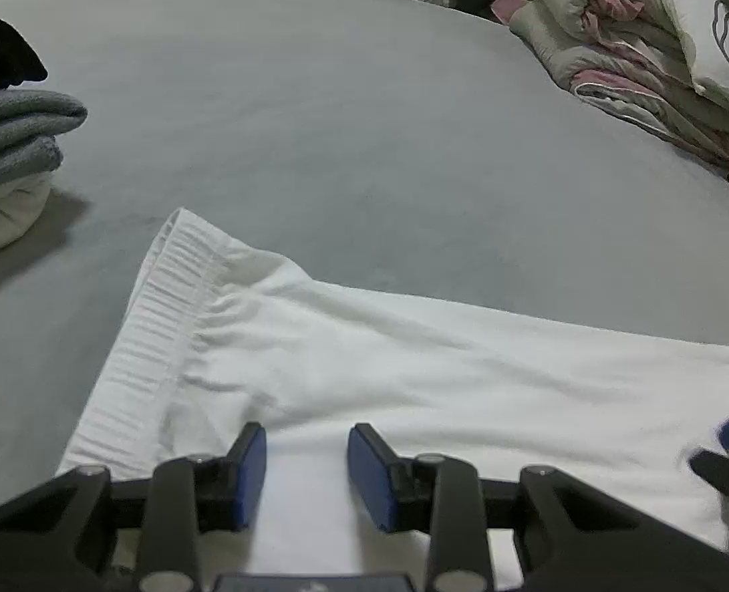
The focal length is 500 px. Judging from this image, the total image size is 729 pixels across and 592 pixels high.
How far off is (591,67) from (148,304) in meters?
0.855

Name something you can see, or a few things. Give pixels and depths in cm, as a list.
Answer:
- grey bed sheet (335, 127): 36.1 cm
- ribbed elastic waistband (162, 316): 15.7 cm
- white garment (435, 355): 20.4 cm

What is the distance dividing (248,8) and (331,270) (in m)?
0.599

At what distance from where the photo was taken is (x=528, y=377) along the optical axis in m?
0.211

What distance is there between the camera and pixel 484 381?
20.1cm

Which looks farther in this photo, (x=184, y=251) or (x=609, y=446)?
(x=609, y=446)

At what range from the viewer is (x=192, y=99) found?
13.60 inches

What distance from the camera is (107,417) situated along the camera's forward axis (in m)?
0.127

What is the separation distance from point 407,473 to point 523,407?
103mm

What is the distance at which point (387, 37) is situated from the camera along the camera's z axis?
66.5 centimetres

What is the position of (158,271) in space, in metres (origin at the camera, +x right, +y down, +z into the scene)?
(-0.072, -0.009, 0.164)

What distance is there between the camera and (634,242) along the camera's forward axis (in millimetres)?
368

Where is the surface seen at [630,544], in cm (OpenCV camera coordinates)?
(4.4, 3.8, 6.4)

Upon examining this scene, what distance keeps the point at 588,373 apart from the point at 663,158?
59.1 cm

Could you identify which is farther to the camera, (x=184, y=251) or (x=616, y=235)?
(x=616, y=235)

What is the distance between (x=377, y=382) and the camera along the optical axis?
18.4 cm

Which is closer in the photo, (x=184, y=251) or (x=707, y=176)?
(x=184, y=251)

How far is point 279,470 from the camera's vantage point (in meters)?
0.148
